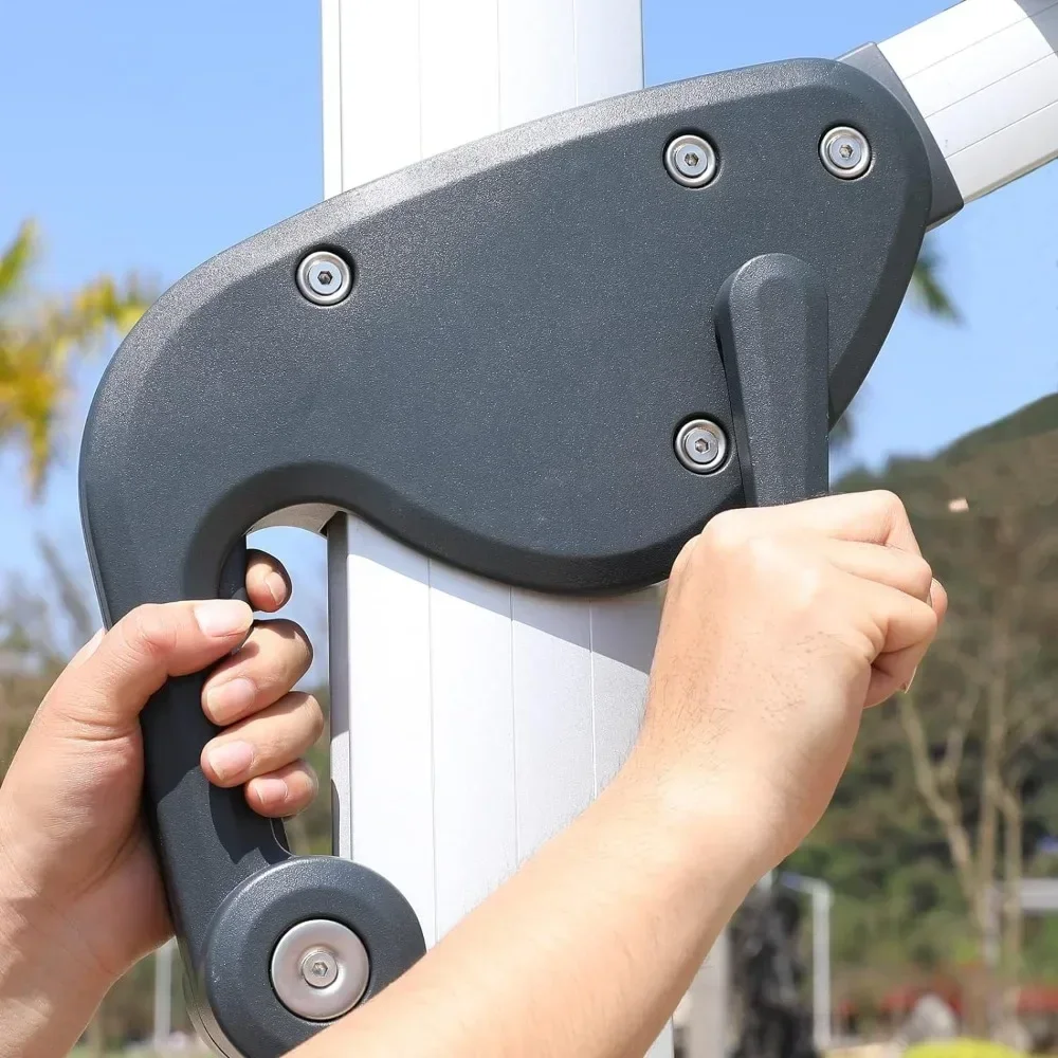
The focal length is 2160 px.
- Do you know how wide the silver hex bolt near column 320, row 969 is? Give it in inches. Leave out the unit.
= 1.1
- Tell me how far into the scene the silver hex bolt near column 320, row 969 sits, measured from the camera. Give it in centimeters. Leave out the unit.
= 57.5
